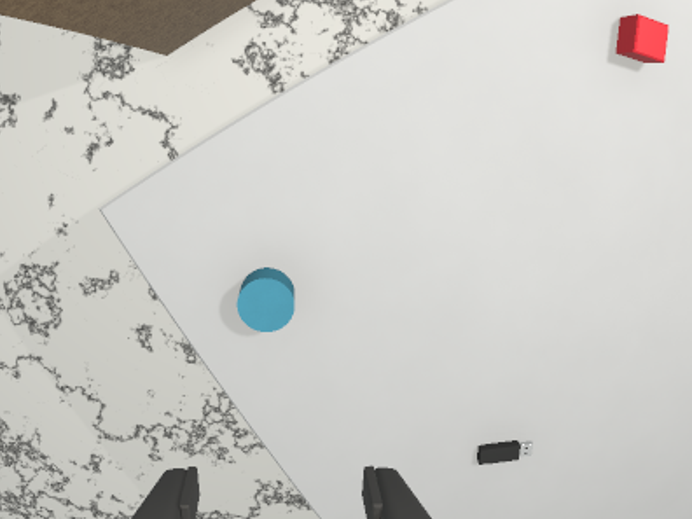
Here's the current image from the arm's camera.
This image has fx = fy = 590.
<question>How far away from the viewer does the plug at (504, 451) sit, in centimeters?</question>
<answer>44.6 cm</answer>
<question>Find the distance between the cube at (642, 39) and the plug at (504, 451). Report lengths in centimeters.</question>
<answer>32.6 cm</answer>
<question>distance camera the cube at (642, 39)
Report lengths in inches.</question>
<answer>13.6 in</answer>
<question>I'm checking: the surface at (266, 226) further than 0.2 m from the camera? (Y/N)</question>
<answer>Y</answer>
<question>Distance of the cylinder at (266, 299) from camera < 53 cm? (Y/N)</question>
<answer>Y</answer>
